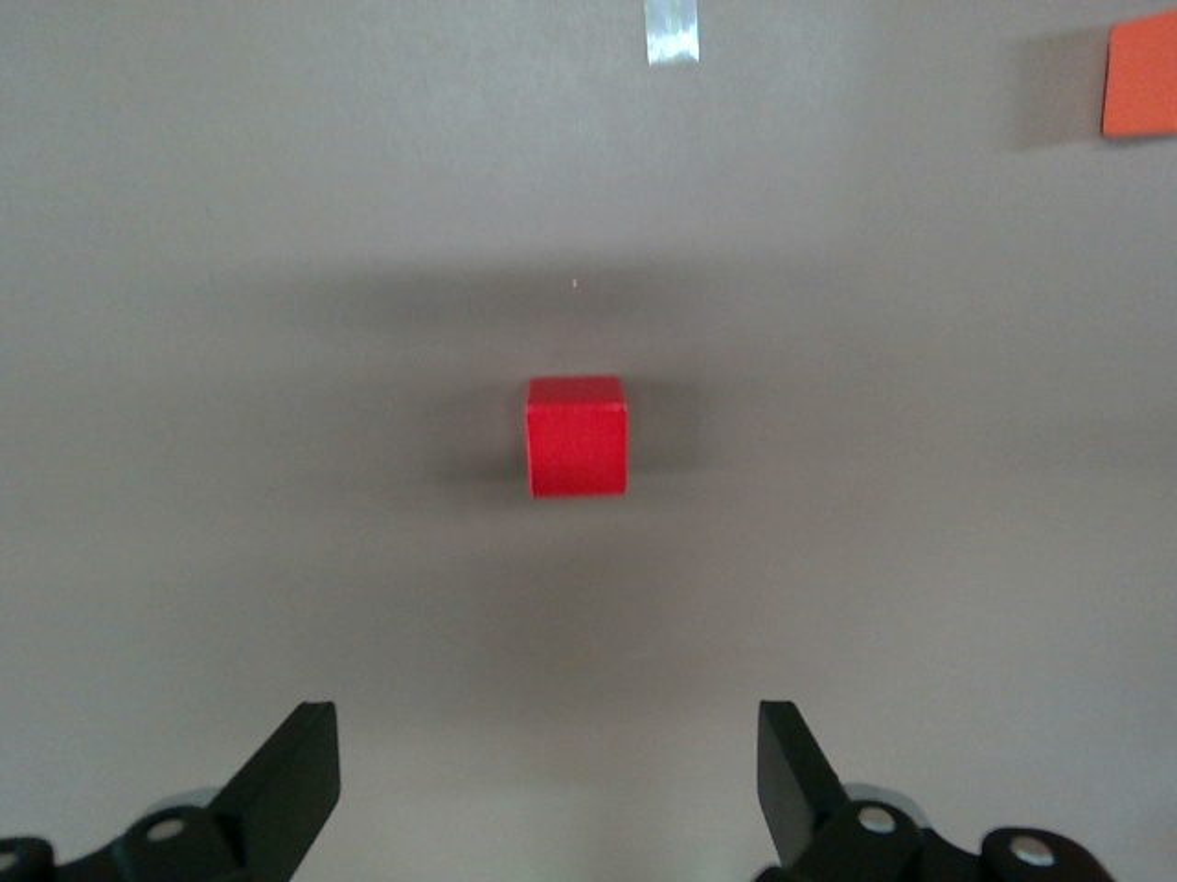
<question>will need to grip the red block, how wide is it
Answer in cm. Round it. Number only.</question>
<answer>5</answer>
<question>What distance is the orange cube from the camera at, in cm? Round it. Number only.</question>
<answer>33</answer>
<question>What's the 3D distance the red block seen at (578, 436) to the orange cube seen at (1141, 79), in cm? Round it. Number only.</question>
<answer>31</answer>
